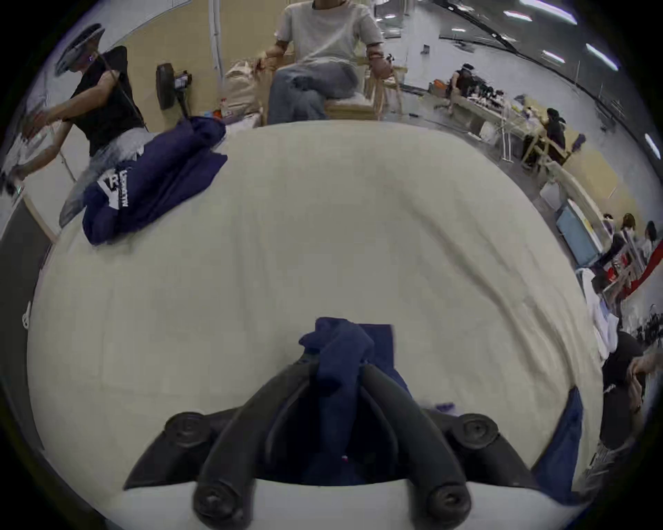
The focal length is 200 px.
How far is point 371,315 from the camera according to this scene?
17.0 cm

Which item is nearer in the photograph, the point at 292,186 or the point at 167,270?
the point at 167,270

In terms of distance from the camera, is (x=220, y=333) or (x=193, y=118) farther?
(x=193, y=118)

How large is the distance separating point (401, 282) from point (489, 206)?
271 millimetres

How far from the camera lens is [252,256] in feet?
0.652

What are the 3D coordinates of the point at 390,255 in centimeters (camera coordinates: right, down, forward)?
(6.3, -1.2, 20.6)

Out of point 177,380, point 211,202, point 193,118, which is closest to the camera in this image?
point 177,380

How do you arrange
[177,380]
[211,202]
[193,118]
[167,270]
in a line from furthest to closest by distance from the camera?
[193,118] > [211,202] > [167,270] > [177,380]

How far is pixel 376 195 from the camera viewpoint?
261 millimetres

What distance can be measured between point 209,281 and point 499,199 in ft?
1.705

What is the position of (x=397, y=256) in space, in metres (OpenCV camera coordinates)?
(0.071, -0.010, 0.205)

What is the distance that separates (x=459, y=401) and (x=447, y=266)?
14.5cm

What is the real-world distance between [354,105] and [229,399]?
1051 millimetres

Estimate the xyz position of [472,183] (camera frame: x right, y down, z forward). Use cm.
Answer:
(29.3, -17.1, 31.5)

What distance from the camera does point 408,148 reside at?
368mm

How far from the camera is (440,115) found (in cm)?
252.7

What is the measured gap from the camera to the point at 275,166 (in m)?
0.298

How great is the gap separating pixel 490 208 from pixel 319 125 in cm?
44.2

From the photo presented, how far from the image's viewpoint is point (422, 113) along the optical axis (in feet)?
7.706

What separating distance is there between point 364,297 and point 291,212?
139mm

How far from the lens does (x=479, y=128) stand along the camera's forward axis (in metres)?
2.094

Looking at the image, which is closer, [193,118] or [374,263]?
[374,263]

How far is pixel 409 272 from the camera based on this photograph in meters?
0.195
